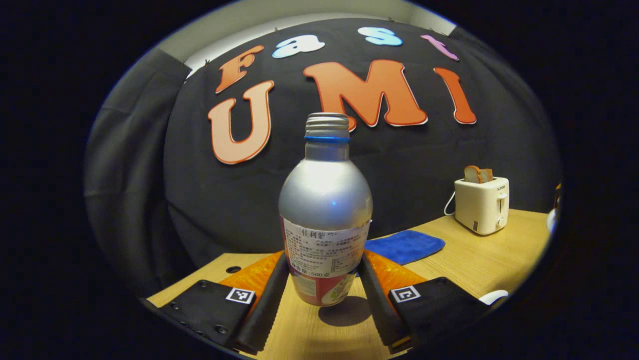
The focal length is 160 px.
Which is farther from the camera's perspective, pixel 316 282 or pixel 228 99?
pixel 228 99

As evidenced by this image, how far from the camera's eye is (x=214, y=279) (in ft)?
0.89

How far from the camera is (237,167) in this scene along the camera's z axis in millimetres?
456

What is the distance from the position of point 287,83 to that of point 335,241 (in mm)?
567

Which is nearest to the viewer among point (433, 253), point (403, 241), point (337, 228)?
point (337, 228)

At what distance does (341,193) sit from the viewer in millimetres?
80

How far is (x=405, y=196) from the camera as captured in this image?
0.45 m

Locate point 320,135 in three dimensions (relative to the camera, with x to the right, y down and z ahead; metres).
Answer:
(0.001, -0.028, 0.082)

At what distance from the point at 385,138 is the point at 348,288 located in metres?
0.43

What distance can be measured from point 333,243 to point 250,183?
1.424 feet

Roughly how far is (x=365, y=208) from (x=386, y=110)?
45.3cm

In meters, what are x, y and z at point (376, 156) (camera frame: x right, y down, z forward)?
(0.161, -0.083, 0.432)

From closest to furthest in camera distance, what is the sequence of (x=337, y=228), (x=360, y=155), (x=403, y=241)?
1. (x=337, y=228)
2. (x=403, y=241)
3. (x=360, y=155)

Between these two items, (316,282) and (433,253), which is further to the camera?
(433,253)

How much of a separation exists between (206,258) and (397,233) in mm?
732

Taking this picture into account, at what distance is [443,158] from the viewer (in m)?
0.42

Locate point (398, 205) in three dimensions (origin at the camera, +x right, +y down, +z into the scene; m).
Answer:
(0.248, 0.083, 0.454)

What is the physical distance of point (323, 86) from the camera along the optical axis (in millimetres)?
418

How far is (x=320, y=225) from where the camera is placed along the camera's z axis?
0.08 meters

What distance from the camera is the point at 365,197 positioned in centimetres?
8.7

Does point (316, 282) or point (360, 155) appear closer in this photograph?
point (316, 282)

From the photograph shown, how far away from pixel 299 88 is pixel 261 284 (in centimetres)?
55.3

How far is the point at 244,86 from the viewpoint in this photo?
47.5 cm
